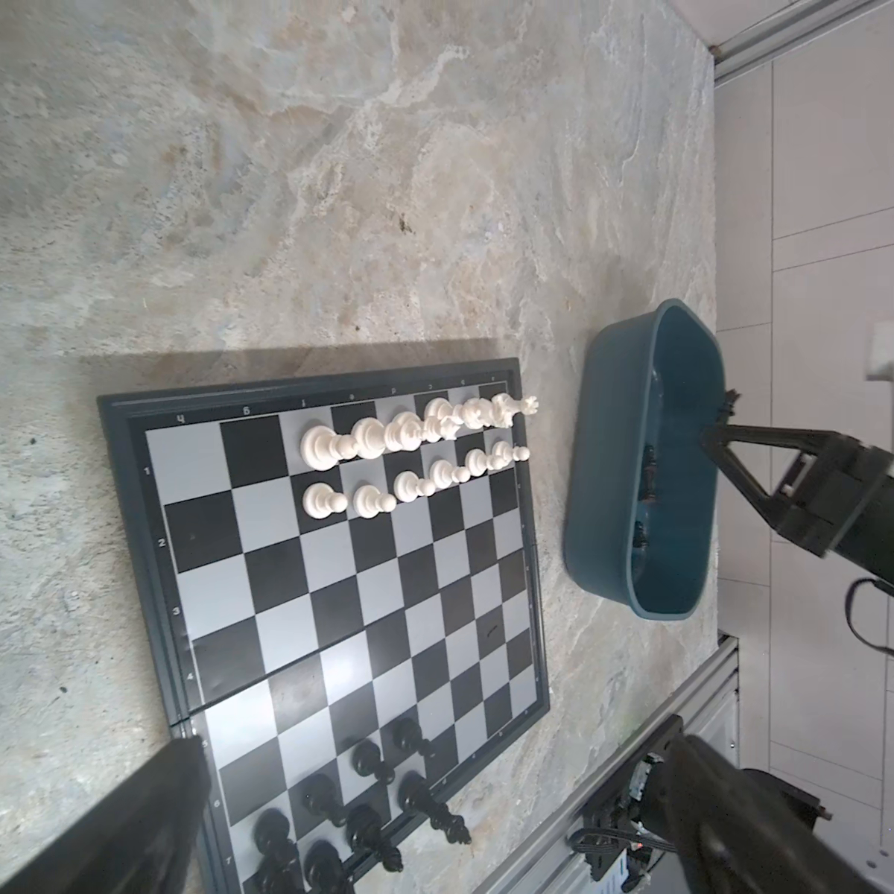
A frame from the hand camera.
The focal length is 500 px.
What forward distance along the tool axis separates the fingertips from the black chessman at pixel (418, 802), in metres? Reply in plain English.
In the pointing direction, the distance still to close between the jaws and the black chessman at pixel (418, 802) is 0.114 metres.
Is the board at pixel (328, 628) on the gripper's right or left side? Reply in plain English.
To grasp the board at pixel (328, 628), the jaws have to slide left.
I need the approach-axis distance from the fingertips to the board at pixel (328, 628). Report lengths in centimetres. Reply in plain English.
The approach depth from the fingertips to the board at pixel (328, 628) is about 13.3 centimetres.
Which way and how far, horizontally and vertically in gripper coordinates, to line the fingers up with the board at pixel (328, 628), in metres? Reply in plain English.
The sideways and vertical offset from the gripper's axis to the board at pixel (328, 628) is 0.051 metres left and 0.090 metres down.
